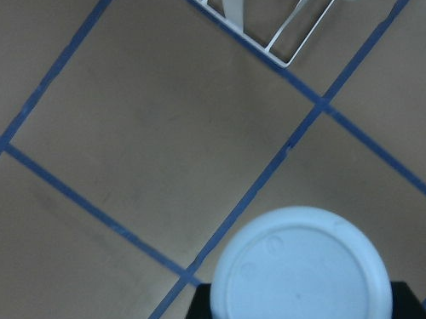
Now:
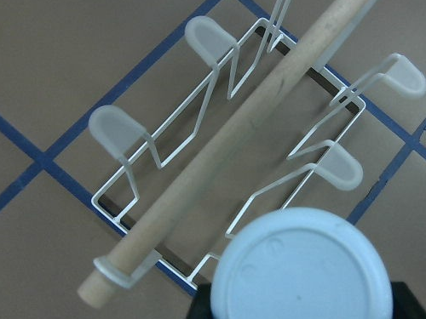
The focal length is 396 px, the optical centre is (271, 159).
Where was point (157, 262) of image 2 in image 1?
[240, 37]
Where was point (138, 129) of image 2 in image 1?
out of view
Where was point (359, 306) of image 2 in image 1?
moved
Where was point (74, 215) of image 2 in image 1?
[169, 2]
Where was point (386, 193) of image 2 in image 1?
out of view
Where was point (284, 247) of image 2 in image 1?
moved
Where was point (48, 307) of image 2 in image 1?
[160, 76]
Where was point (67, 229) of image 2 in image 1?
[166, 13]
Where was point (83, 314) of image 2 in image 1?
[187, 80]
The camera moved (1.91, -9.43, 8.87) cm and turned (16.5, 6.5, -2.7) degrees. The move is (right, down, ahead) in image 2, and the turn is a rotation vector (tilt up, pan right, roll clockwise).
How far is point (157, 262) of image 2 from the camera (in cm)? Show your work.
Match in image 1: (240, 37)
Lens distortion: small
Without the rotation = (240, 37) rotated by (-16.5, -6.5, 2.7) degrees = (199, 152)
Disparity in y = 152 - 262 = -110 px
Pixels from centre = 152 - 159 = -7 px
Depth = (focal length · move down - pixels from centre · move ahead) / disparity = (396 · (-9.43) - (-7) · 8.87) / (-110) = (-3734.28 - (-62.09)) / (-110) = -3672.19 / (-110) = 33.4 cm
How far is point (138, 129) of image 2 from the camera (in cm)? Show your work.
Match in image 1: out of view, so can't triangulate
Depth by eye ≈ 20.0 cm
